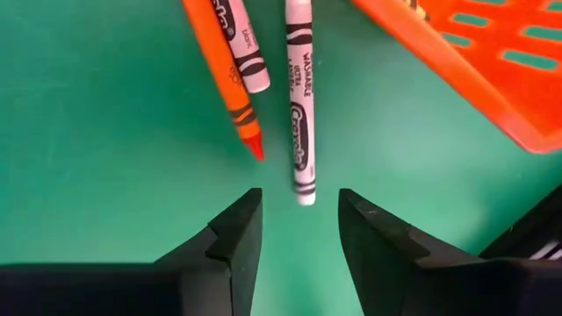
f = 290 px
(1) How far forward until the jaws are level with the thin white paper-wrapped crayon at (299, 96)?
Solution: 8 millimeters
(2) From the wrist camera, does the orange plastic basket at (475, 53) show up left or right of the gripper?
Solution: right
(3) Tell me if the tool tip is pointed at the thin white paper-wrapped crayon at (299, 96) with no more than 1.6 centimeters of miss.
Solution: no
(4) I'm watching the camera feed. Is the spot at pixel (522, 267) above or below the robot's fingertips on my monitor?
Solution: below
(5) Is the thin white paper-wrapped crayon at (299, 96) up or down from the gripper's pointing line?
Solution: up
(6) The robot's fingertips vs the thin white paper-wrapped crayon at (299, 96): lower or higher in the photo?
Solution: lower
